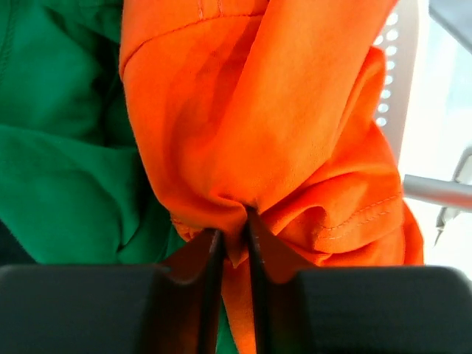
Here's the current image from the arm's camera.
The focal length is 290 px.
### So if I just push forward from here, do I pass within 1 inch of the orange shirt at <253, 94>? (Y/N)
N.

